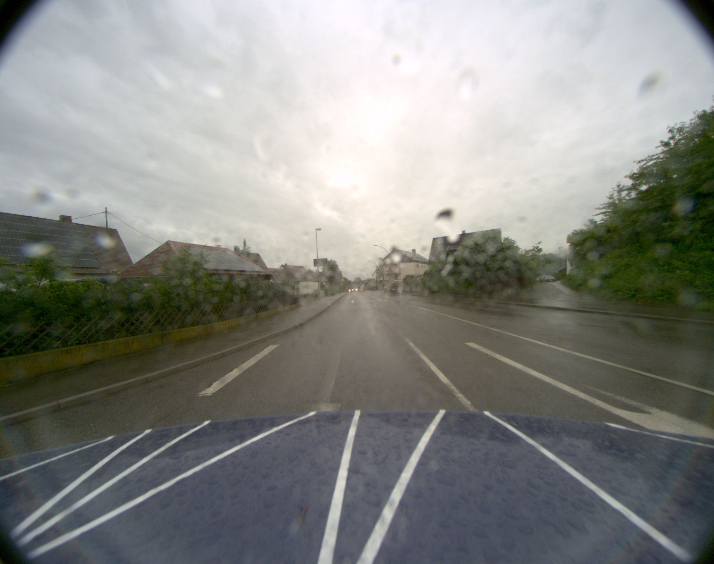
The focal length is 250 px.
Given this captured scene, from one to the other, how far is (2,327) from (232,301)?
17.8 feet

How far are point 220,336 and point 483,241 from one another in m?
20.2

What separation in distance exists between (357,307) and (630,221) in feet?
55.9

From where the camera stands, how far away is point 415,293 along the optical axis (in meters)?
33.4

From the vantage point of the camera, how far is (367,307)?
18224 mm

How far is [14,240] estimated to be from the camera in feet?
61.9

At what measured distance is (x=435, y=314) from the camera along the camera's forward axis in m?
12.6

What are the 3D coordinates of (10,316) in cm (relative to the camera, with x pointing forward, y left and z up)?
(451, 625, -56)

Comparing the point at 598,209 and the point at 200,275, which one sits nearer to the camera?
the point at 200,275

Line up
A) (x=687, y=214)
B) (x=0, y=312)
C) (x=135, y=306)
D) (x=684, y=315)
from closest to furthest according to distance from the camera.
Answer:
(x=0, y=312)
(x=135, y=306)
(x=684, y=315)
(x=687, y=214)

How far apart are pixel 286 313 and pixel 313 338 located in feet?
22.0

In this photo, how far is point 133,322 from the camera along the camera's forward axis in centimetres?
610

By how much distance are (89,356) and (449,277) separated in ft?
82.3

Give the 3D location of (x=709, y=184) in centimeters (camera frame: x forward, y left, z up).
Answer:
(998, -1396, 401)

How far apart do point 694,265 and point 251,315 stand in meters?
18.8

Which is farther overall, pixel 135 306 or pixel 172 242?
pixel 172 242

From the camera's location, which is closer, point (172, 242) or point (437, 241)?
point (172, 242)

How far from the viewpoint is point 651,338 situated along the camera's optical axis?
6497 mm

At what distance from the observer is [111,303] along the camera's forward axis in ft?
19.2

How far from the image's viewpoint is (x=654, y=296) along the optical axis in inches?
428

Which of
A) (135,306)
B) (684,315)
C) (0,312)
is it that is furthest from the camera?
(684,315)

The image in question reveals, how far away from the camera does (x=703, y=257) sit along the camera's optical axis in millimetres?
10221

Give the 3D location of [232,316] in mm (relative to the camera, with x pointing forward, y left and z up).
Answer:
(9129, 4575, -1138)
